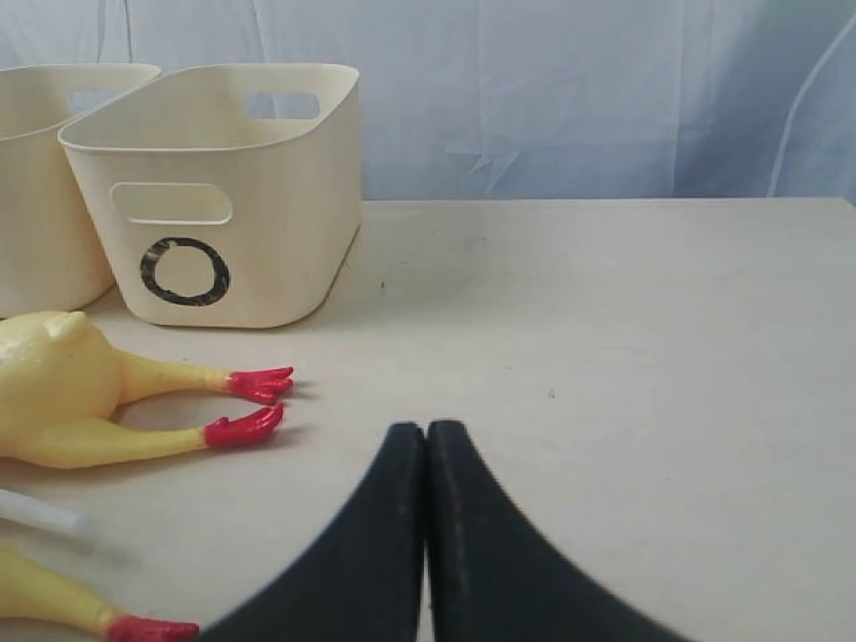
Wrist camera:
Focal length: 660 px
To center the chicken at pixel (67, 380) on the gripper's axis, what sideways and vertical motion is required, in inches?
You'd move 7.6 inches to the left and 3.9 inches down.

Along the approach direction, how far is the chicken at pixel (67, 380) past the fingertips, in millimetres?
Roughly 226 millimetres ahead of the tips.

